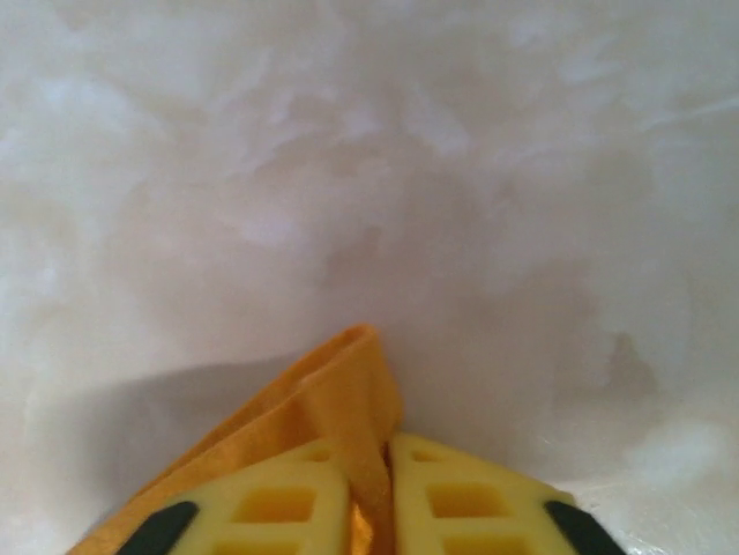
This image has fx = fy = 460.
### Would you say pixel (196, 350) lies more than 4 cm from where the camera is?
yes

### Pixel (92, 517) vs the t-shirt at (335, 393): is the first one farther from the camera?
yes

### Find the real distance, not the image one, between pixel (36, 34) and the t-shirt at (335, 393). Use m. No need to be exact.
0.10

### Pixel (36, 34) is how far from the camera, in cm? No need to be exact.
9

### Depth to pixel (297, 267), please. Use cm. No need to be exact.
9

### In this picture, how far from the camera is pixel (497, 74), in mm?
83

